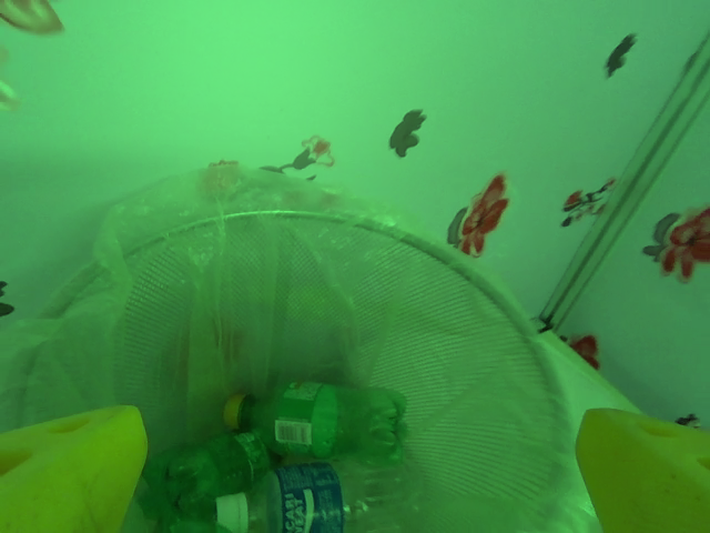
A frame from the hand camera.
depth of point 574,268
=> Maybe 0.707 m.
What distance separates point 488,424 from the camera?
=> Around 0.268 m.
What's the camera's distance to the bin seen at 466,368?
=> Close to 0.298 m.
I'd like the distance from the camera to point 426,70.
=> 0.349 m.
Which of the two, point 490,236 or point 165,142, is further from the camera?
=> Point 490,236, it's more distant.
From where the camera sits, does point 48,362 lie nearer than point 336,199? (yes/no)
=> yes
